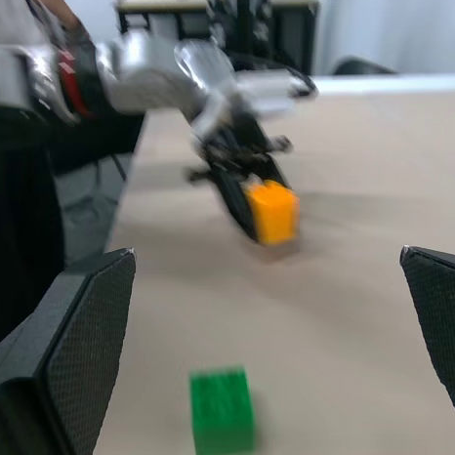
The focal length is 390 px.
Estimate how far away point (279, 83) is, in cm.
31.6
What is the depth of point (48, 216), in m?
0.846
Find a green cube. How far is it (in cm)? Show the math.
Position in the image: (223, 418)
Edge pixels: (192, 415), (252, 409)
Apparent size = √((252 − 192)² + (415 − 409)²) = 60 px
Physical size ≈ 2.9 cm
Distance = focal length × physical size ÷ apparent size = 390 × 2.9 ÷ 60 = 18.9 cm
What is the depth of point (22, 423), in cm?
5.7
